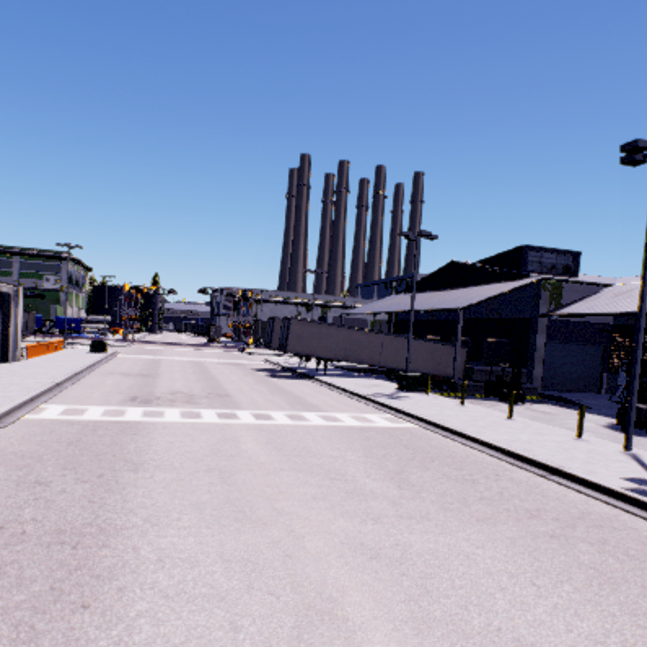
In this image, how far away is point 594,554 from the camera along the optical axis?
351 inches

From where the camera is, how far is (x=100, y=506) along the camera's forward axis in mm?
9263

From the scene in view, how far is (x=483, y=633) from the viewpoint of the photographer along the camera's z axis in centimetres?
613

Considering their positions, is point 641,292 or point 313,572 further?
point 641,292

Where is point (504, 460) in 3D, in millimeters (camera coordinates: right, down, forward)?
(5395, 4195, 15659)

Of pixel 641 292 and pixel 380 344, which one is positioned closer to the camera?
pixel 641 292

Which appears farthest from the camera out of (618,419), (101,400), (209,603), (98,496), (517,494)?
(618,419)

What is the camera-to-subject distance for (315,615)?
244 inches

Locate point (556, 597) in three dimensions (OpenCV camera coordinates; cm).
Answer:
(327, 389, 723)

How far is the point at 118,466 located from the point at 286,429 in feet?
23.6

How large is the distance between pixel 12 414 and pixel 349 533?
13363 mm

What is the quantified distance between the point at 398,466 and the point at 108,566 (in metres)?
8.69

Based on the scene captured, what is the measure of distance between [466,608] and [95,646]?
180 inches

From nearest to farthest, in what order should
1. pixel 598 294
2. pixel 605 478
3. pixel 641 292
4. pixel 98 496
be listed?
pixel 98 496 → pixel 605 478 → pixel 641 292 → pixel 598 294

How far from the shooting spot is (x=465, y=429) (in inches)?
766

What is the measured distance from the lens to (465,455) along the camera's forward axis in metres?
16.1

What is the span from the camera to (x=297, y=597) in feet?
21.6

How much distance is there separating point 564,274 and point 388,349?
46.3ft

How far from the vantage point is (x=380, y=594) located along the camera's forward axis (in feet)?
22.5

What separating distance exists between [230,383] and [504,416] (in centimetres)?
1592

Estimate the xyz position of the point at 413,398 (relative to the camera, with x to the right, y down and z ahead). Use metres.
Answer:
(4.83, 4.25, 28.47)

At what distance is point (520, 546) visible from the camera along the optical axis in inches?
354

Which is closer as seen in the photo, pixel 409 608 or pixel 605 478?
pixel 409 608
